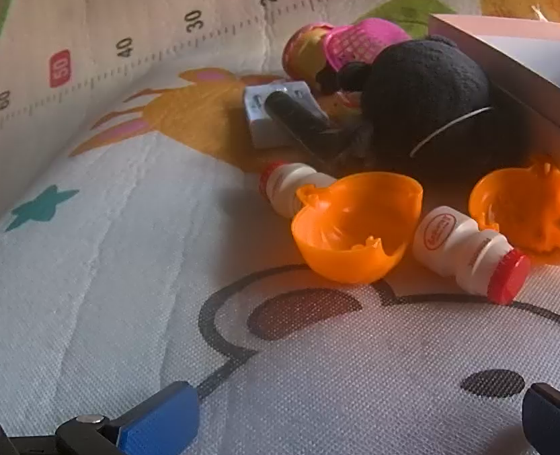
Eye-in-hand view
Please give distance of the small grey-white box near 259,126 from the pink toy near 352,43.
Straight-line distance, the small grey-white box near 259,126 to the pink toy near 352,43: 0.109 m.
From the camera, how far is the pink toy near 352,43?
The pink toy near 352,43 is at a depth of 0.349 m.
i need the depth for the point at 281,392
The distance from the camera to the point at 281,392 is 0.157 m.
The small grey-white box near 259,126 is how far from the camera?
The range from the camera to the small grey-white box near 259,126 is 0.301 m.
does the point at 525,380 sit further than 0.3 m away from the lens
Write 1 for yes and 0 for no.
0
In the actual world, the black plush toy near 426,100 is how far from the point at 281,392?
distance from the black plush toy near 426,100 to the point at 281,392 is roughly 0.146 m
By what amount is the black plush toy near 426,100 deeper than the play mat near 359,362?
From the camera, the black plush toy near 426,100 is more distant than the play mat near 359,362 by 0.057 m.
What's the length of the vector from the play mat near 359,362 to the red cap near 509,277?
A string stretched from the play mat near 359,362 to the red cap near 509,277 would measure 0.062 m.
